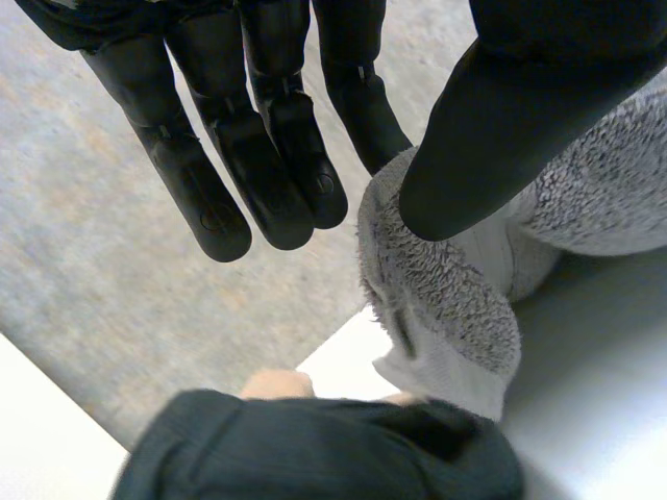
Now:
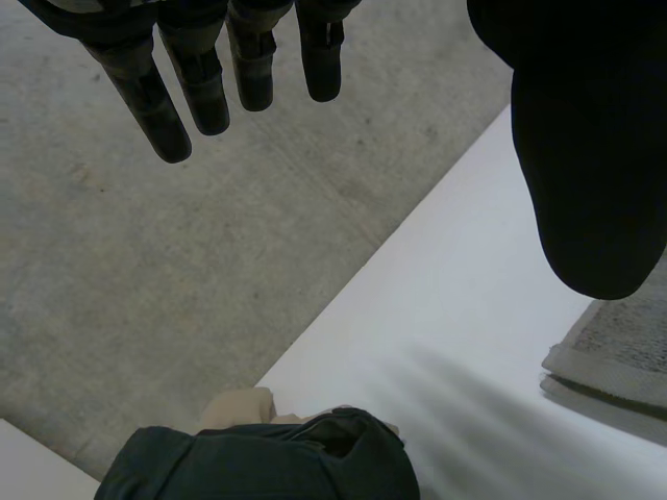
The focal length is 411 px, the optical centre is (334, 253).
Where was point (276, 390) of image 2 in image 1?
[315, 377]
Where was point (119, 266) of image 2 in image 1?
[170, 231]
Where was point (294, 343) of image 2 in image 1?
[337, 332]
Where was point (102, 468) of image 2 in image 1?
[130, 435]
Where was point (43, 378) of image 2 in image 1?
[84, 336]
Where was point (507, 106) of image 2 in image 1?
hidden
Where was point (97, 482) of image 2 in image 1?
[124, 450]
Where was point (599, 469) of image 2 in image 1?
out of view
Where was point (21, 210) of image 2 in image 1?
[82, 165]
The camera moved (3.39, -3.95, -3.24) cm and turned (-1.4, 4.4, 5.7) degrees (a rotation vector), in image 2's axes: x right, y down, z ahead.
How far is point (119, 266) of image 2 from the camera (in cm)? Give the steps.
Match in image 1: (170, 231)
Lens distortion: small
Corrected for the turn = (170, 231) rotated by (1.4, -4.4, -5.7) degrees = (130, 239)
Parallax in y = 239 − 266 = -27 px
Pixels from centre = 239 − 253 = -14 px
Depth = (focal length × move down − pixels from centre × move ahead) ÷ parallax = (411 × (-3.95) − (-14) × (-3.24)) ÷ (-27) = (-1623.45 − 45.36) ÷ (-27) = -1668.81 ÷ (-27) = 61.8 cm
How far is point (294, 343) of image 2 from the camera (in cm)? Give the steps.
Match in image 1: (337, 332)
Lens distortion: small
Corrected for the turn = (337, 332) rotated by (1.4, -4.4, -5.7) degrees = (313, 323)
Parallax in y = 323 − 343 = -20 px
Pixels from centre = 323 − 253 = 70 px
Depth = (focal length × move down − pixels from centre × move ahead) ÷ parallax = (411 × (-3.95) − 70 × (-3.24)) ÷ (-20) = (-1623.45 − (-226.8)) ÷ (-20) = -1396.65 ÷ (-20) = 69.8 cm
